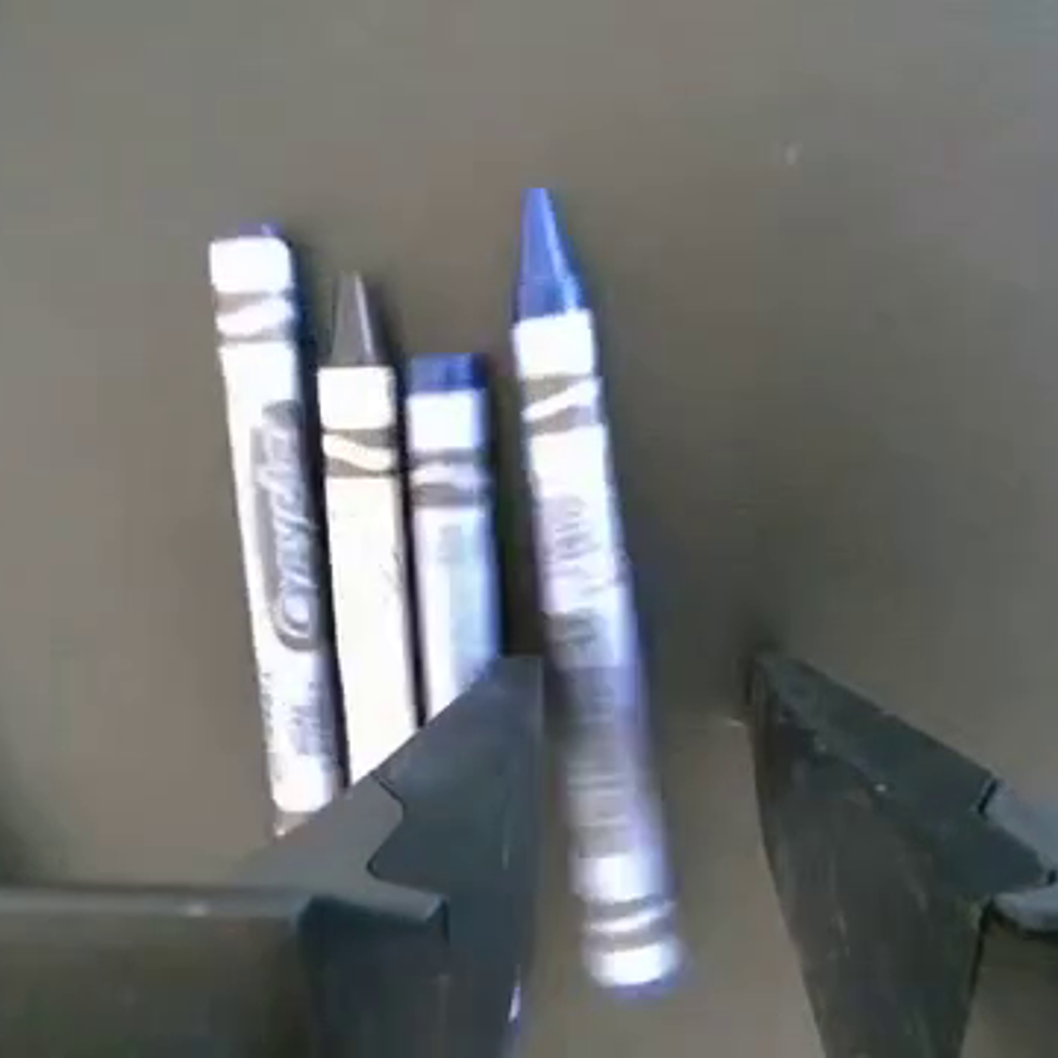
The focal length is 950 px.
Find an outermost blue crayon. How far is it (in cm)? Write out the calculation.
Position in the image: (621, 865)
Edges: (530, 193), (637, 988)
Size in pixels = sqrt((637 - 530)**2 + (988 - 193)**2) = 802 px
Actual size ~ 9.5 cm
Depth = focal length * actual size / size in pixels = 950 * 9.5 / 802 = 11.3 cm
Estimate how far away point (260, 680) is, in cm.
11.8
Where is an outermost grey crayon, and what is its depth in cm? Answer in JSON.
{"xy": [248, 260], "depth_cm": 10.9}
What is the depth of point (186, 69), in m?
0.108
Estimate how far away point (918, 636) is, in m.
0.107
